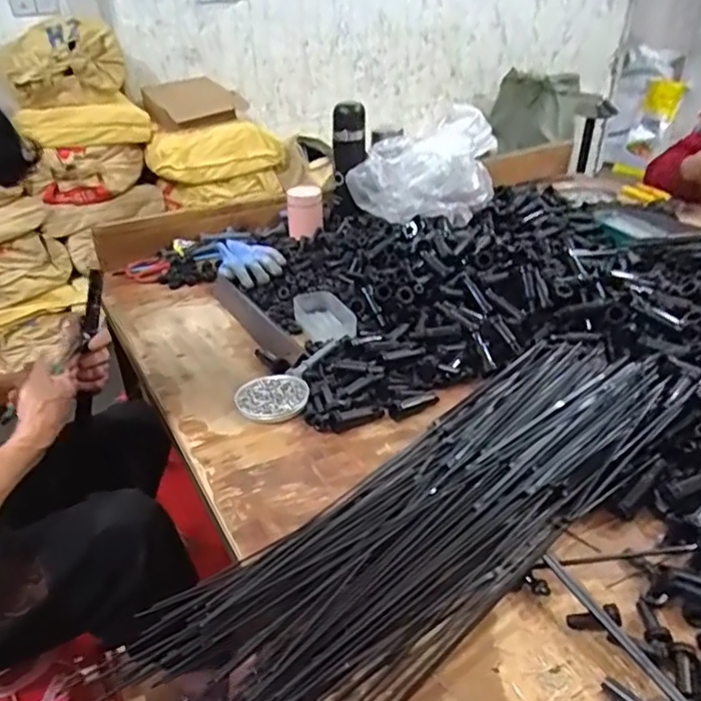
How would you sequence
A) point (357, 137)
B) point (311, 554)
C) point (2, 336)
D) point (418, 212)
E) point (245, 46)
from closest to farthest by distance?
point (311, 554)
point (418, 212)
point (357, 137)
point (2, 336)
point (245, 46)

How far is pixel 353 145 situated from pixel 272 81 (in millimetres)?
1591

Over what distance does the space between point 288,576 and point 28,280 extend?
191.8 cm

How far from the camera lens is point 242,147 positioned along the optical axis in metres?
2.02

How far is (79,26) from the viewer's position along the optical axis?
1926 millimetres

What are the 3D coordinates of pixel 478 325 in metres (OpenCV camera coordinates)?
(0.163, -0.029, 0.819)

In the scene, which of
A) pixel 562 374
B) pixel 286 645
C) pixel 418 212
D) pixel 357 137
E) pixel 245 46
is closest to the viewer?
pixel 286 645

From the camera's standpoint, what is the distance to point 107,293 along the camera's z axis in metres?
1.01

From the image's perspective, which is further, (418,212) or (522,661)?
(418,212)

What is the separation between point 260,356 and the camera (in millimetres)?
816

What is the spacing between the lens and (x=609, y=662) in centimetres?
44.0

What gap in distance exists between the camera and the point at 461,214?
3.630 feet

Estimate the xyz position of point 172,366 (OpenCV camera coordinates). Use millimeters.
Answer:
(-243, 22, 819)

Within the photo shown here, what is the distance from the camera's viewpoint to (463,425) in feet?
2.10

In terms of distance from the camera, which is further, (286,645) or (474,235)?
(474,235)

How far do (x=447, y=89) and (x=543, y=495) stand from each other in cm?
247.0

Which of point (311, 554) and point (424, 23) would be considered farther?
point (424, 23)

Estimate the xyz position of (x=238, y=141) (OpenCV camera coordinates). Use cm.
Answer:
(-36.1, -65.5, 200.6)

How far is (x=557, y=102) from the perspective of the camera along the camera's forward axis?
2619 millimetres

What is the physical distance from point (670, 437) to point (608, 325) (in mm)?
196

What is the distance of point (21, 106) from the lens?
6.139ft

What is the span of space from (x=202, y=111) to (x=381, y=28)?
87.1 cm

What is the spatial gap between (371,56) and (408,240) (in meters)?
1.89
